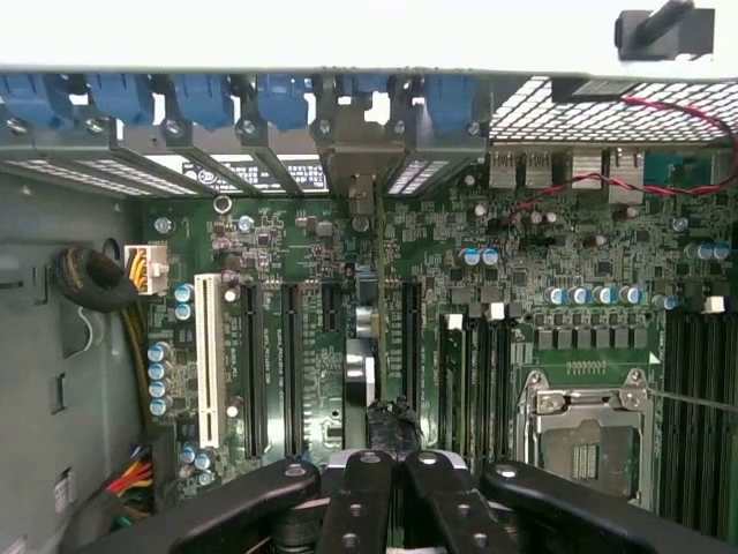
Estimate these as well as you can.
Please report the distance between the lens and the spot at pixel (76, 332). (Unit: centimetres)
Roughly 19 cm.
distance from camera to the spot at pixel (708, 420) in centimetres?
Roughly 25 cm from the viewpoint.
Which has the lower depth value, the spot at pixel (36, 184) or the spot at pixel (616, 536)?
The spot at pixel (616, 536) is in front.
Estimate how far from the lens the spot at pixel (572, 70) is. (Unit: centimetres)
Close to 9 cm.
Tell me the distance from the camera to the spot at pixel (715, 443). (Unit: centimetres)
25 cm.
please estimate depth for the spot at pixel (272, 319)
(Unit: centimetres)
Its depth is about 24 cm.
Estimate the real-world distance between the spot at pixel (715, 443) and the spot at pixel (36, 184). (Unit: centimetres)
Around 36 cm.
